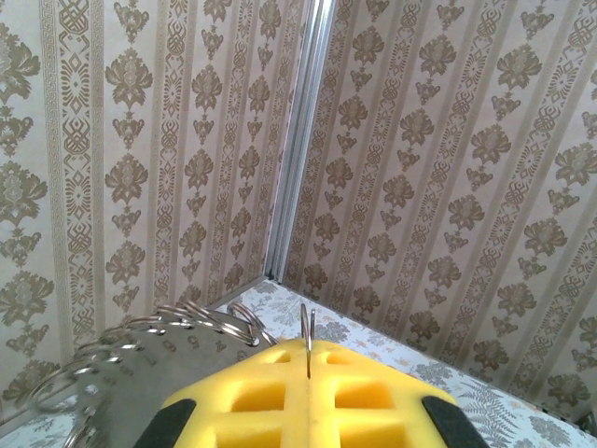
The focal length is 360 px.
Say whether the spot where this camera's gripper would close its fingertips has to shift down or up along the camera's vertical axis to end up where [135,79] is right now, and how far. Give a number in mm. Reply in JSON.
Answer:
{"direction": "up", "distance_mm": 226}

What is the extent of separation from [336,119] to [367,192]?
177 mm

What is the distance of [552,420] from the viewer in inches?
25.15

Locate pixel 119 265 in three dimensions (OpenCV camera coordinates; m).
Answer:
(-0.279, 0.063, 0.555)

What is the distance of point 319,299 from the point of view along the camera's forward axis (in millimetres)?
941

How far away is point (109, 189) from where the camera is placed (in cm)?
49.9

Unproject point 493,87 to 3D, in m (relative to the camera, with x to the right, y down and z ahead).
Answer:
(0.345, -0.246, 0.646)

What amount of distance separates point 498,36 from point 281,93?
1.361ft

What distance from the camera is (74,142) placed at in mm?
436

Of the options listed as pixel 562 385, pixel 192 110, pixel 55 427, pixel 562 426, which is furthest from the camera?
pixel 562 385

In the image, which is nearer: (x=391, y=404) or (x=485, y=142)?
(x=391, y=404)

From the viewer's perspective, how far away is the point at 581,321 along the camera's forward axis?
25.84 inches

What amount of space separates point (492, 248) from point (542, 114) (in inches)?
10.06

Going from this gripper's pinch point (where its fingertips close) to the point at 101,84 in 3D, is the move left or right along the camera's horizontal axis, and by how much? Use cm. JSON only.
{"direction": "left", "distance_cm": 24.8}

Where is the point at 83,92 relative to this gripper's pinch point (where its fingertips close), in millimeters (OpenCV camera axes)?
(-261, -191, 334)

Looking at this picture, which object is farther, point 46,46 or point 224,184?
point 224,184

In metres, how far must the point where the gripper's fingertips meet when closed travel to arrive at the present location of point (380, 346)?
0.702

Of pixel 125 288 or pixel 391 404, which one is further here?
pixel 125 288

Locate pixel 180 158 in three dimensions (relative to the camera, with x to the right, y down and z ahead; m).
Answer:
(-0.197, -0.108, 0.589)

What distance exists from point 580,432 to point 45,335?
0.867 meters

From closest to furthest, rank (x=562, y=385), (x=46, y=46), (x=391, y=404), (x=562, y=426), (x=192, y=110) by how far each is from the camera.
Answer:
(x=391, y=404) → (x=46, y=46) → (x=192, y=110) → (x=562, y=426) → (x=562, y=385)

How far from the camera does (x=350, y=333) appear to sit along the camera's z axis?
0.764m

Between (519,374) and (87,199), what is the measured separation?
0.839 metres

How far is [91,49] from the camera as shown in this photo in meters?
0.420

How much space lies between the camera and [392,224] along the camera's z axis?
31.34 inches

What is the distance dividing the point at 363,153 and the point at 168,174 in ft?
1.361

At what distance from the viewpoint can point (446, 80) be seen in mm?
682
